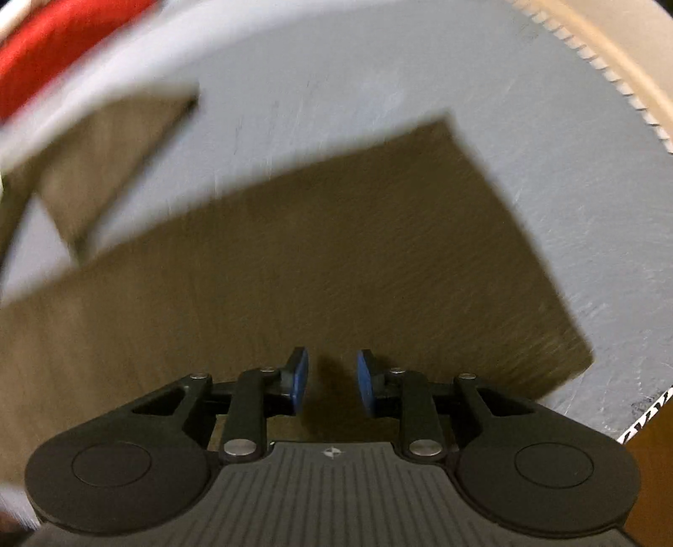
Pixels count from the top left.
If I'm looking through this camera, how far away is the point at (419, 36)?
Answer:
The camera is 30.6 cm from the point at (419, 36).
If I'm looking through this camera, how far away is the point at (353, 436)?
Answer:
The camera is 15.1 cm from the point at (353, 436).
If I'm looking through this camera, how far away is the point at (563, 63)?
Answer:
The camera is 27.9 cm from the point at (563, 63).
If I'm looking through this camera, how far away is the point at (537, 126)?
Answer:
The camera is 23.8 cm from the point at (537, 126).
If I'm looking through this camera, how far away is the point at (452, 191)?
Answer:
The camera is 21.7 cm from the point at (452, 191).
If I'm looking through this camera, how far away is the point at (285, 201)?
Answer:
The camera is 22.7 cm from the point at (285, 201).
